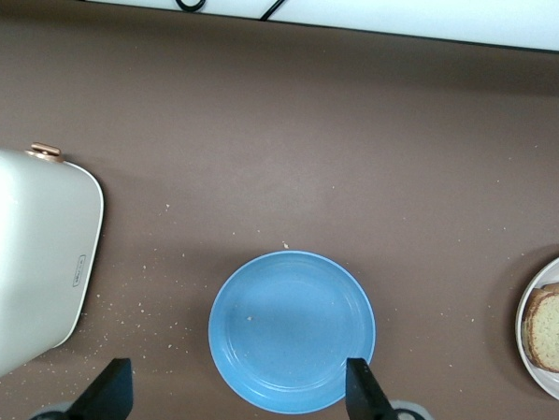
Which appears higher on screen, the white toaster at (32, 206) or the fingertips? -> The white toaster at (32, 206) is higher in the camera image.
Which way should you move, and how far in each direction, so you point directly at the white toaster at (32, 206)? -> Translate 190 millimeters left and 69 millimeters up.
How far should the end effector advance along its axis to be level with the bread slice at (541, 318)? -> 255 millimeters along the approach axis.
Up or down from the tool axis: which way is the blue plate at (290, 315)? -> It's down.
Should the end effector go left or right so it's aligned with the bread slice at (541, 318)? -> I'd say right.
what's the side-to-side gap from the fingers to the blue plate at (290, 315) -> Something like 43 millimeters right.
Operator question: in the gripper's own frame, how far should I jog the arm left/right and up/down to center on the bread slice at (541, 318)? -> It's 339 millimeters right and 66 millimeters down.
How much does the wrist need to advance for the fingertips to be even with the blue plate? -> Estimated 278 millimeters.
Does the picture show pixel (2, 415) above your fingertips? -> No.
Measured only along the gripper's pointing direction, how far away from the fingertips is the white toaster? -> Around 153 millimeters to go.
